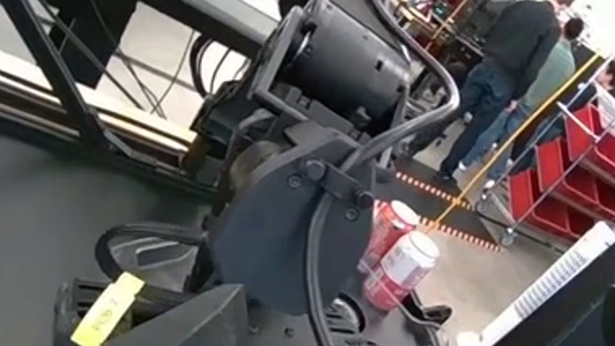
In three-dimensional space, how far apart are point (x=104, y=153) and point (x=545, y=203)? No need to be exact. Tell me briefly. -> As the crow flies, point (x=104, y=153) to point (x=545, y=203) is 4121mm.
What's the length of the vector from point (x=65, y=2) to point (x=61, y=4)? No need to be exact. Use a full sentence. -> A straight line from point (x=65, y=2) to point (x=61, y=4) would be 10mm long.
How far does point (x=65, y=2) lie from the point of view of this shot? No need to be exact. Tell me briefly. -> In camera coordinates, point (x=65, y=2) has a depth of 993mm.
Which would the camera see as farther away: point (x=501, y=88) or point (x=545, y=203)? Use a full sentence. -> Of point (x=501, y=88) and point (x=545, y=203), the one sitting further away is point (x=545, y=203).
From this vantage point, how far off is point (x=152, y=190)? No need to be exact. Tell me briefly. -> The distance between the lens and point (x=152, y=190) is 736mm.
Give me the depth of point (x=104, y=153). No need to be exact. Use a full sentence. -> Relative to the camera, point (x=104, y=153) sits at a depth of 727mm.
